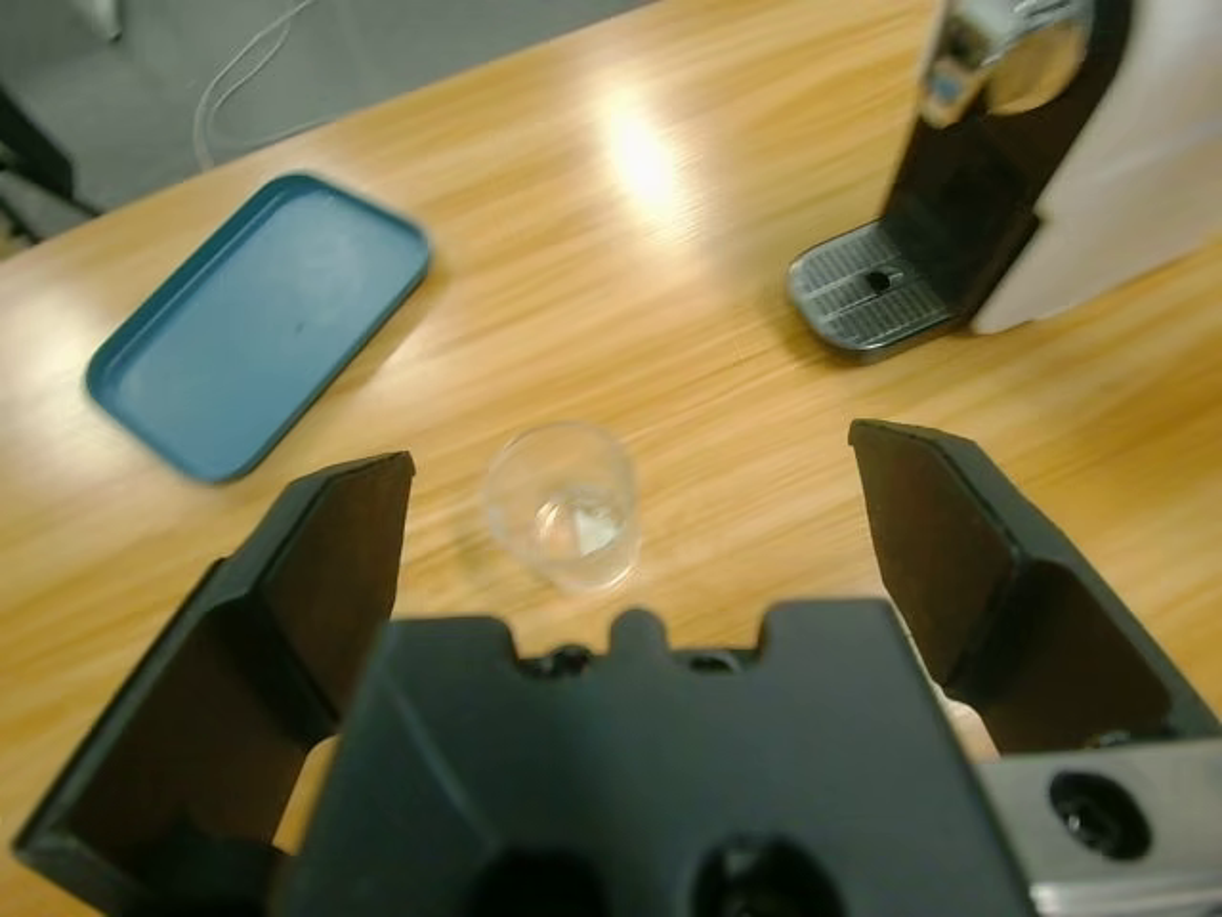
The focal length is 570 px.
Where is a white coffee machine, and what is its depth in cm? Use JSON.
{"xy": [1058, 172], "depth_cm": 23.9}
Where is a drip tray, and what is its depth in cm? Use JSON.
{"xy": [863, 297], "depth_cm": 34.7}
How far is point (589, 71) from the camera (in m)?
0.48
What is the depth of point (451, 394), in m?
0.38
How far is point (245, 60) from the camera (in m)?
1.74
